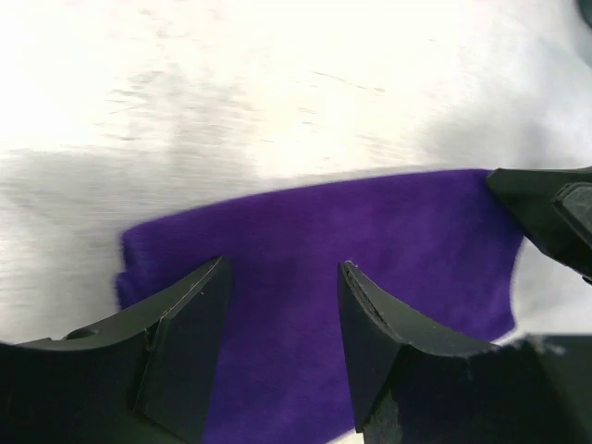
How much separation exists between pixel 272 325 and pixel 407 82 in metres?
0.168

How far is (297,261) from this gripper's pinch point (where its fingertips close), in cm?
3.8

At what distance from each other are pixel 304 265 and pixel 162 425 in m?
0.118

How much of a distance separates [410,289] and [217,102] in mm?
164

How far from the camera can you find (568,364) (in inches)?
1.23

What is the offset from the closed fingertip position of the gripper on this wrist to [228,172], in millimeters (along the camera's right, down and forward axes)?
(-25, -42, 20)

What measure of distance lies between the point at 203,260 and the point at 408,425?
11.6 cm

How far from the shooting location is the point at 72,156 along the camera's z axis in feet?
0.440

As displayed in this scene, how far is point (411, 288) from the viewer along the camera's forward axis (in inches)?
9.31

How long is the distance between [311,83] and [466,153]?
150 mm

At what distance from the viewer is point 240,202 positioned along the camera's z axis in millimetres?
168

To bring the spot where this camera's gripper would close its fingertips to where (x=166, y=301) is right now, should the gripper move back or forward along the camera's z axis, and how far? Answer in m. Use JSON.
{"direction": "back", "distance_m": 0.052}

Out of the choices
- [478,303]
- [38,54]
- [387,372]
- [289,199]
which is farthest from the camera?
[478,303]

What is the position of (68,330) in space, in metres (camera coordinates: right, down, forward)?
(-0.089, 0.041, 0.142)

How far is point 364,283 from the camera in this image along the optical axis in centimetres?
11.3

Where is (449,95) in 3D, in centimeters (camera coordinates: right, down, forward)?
(10.8, -9.1, 25.2)

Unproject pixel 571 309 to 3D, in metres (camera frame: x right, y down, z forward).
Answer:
(0.342, 0.103, 0.444)

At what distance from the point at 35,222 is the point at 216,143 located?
3.03 inches

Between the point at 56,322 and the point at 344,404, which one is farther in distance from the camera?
the point at 344,404

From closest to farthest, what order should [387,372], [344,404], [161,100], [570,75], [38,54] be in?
[387,372] < [38,54] < [161,100] < [344,404] < [570,75]

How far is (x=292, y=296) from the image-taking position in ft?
0.617

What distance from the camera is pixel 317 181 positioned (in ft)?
0.653

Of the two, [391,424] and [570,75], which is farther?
[570,75]

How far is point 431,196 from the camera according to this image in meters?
0.233

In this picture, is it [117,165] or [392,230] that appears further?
[392,230]

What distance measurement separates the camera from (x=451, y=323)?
26.4 cm

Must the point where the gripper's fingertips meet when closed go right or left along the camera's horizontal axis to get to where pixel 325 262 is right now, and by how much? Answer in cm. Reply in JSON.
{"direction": "right", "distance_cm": 2.2}
